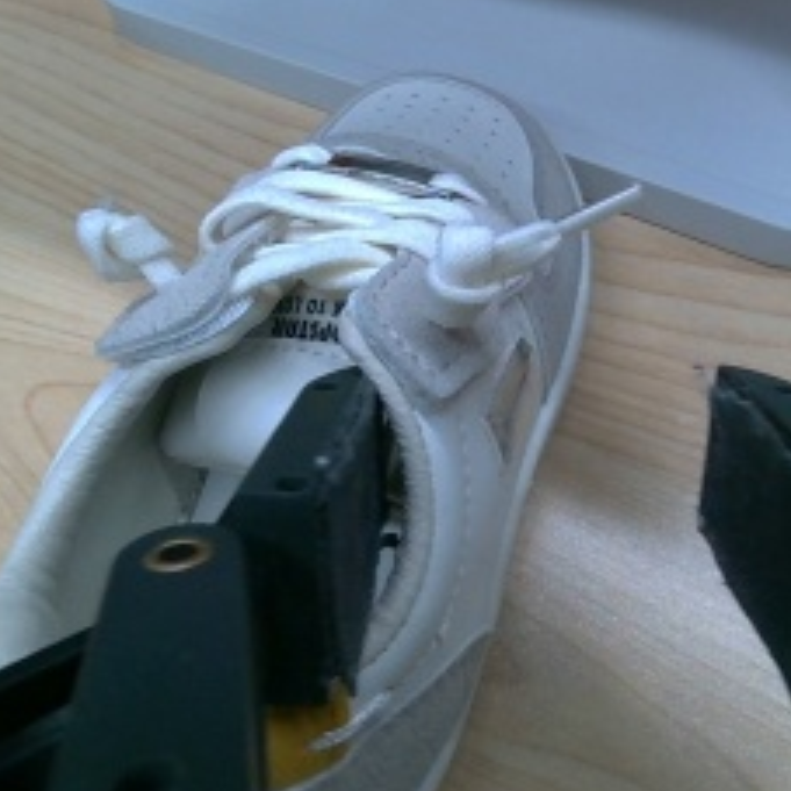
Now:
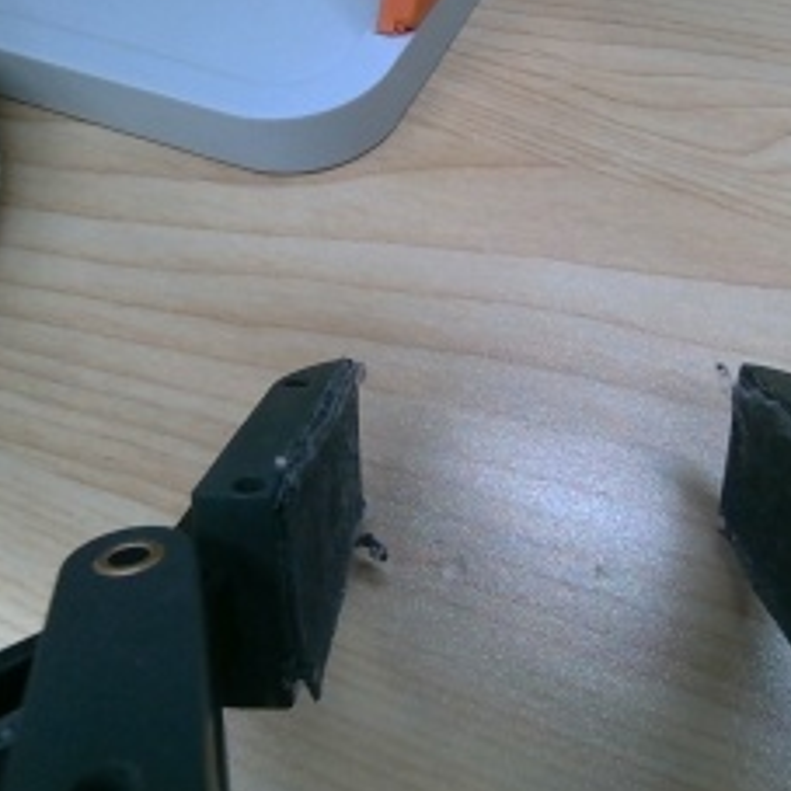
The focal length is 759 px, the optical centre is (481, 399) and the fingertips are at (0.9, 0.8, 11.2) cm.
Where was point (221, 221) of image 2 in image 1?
[749, 303]
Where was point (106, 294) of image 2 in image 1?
[677, 355]
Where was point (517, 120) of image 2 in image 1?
out of view
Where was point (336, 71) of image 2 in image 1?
out of view
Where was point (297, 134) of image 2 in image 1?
out of view
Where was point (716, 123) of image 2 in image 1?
out of view
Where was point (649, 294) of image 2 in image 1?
out of view
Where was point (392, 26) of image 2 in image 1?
out of view
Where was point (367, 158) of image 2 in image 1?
out of view
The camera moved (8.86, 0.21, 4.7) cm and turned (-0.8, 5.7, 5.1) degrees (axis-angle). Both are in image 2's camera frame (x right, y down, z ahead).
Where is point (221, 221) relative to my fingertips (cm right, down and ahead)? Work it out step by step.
Match in image 1: (749, 303)
Lens distortion: small
Without the rotation = (749, 303) rotated by (0.8, -5.7, -5.1) degrees = (658, 276)
Parallax in x = 658 - 221 = 437 px
Pixels from centre = 658 - 481 = 177 px
Depth = (focal length * move right - pixels from centre * move ahead) / parallax = (759 * 8.86 - 177 * 4.7) / 437 = (6724.74 - 831.9) / 437 = 5892.84 / 437 = 13.5 cm
Right of the camera = (x - centre x) * depth / focal length = (221 - 481) * 13.5 / 759 = -4.6 cm
Down from the camera = (y - centre y) * depth / focal length = (221 - 399) * 13.5 / 759 = -3.2 cm
From the fingertips = (right, down, depth) - fingertips = (-4.6, -3.2, 13.5) - (0.9, 0.8, 11.2) = (-5.5, -4.0, 2.3) cm
If I closed now, would that point be between the fingertips? no
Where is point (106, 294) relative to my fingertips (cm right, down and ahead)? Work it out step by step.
Match in image 1: (677, 355)
Lens distortion: small
Without the rotation = (677, 355) rotated by (0.8, -5.7, -5.1) degrees = (593, 332)
Parallax in x = 593 - 106 = 487 px
Pixels from centre = 593 - 481 = 112 px
Depth = (focal length * move right - pixels from centre * move ahead) / parallax = (759 * 8.86 - 112 * 4.7) / 487 = (6724.74 - 526.4) / 487 = 6198.34 / 487 = 12.7 cm
Right of the camera = (x - centre x) * depth / focal length = (106 - 481) * 12.7 / 759 = -6.3 cm
Down from the camera = (y - centre y) * depth / focal length = (294 - 399) * 12.7 / 759 = -1.8 cm
From the fingertips = (right, down, depth) - fingertips = (-6.3, -1.8, 12.7) - (0.9, 0.8, 11.2) = (-7.2, -2.6, 1.5) cm
If I closed now, would that point be between the fingertips? no
